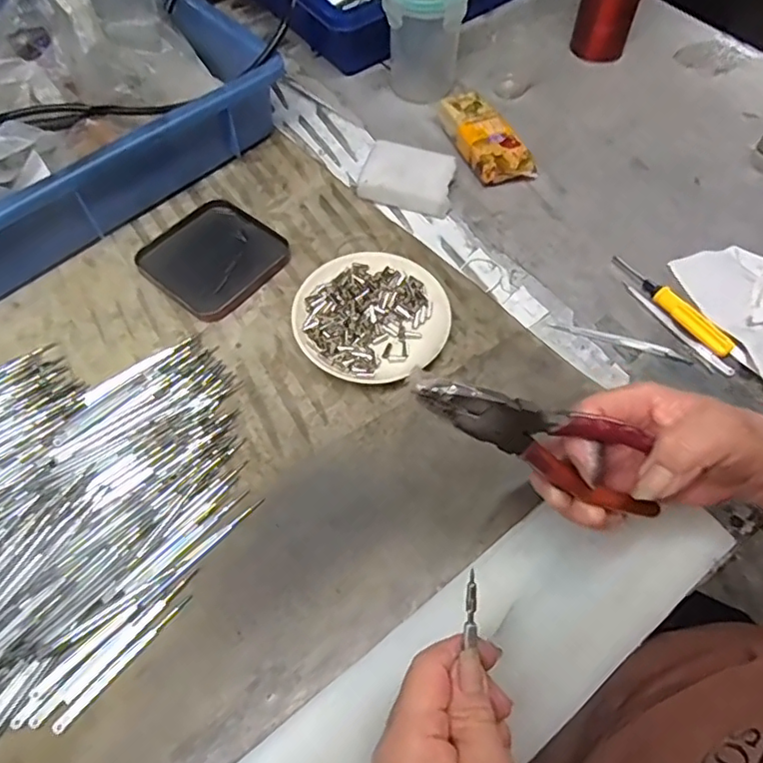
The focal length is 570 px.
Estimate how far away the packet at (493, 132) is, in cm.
54.9
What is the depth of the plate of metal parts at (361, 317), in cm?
45.0
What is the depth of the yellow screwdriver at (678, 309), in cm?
45.4
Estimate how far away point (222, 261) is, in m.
0.49
